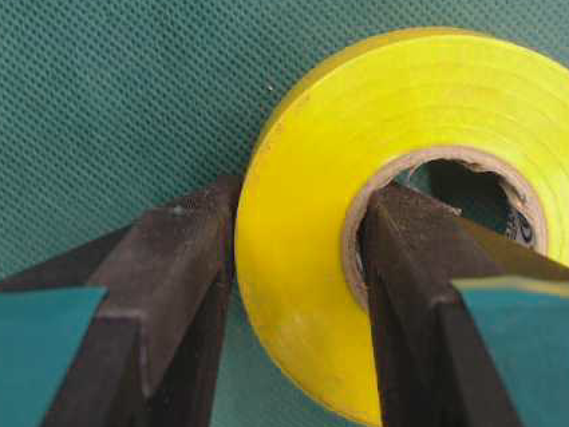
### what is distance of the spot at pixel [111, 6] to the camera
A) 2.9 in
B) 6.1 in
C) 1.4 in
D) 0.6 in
B

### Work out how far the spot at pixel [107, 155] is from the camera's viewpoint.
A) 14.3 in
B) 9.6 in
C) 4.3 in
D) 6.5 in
D

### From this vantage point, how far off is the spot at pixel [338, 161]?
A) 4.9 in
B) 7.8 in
A

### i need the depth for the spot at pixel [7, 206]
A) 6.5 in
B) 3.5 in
A

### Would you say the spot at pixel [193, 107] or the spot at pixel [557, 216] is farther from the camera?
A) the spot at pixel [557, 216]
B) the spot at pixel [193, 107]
B

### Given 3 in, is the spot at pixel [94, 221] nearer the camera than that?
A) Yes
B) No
B

